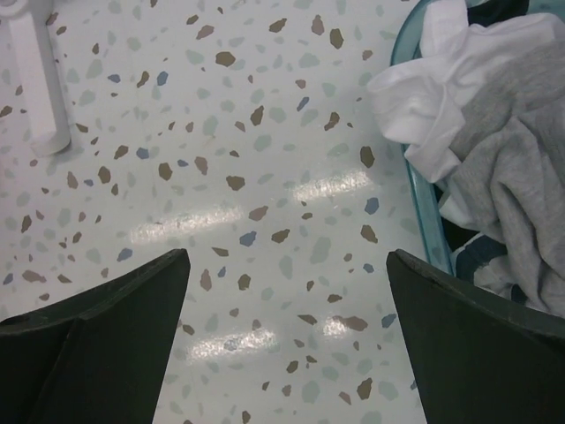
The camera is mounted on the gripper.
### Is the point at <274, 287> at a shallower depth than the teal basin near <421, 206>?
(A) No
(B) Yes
(A) No

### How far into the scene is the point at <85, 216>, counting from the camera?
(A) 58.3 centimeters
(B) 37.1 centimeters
(B) 37.1 centimeters

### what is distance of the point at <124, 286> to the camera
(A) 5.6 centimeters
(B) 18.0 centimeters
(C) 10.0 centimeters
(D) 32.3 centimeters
(C) 10.0 centimeters

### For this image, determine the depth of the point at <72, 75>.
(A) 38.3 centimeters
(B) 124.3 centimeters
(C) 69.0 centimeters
(A) 38.3 centimeters

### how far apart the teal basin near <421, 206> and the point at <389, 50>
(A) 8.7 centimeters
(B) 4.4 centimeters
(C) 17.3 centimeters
(C) 17.3 centimeters

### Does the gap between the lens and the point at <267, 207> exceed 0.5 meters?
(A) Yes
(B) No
(B) No

